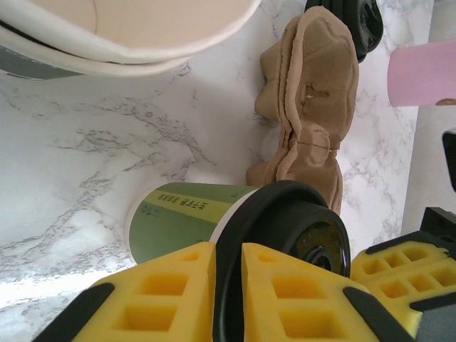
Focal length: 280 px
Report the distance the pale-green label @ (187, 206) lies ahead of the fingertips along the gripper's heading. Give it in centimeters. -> 4.7 cm
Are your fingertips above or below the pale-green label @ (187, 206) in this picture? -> Below
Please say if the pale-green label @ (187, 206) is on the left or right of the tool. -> Left
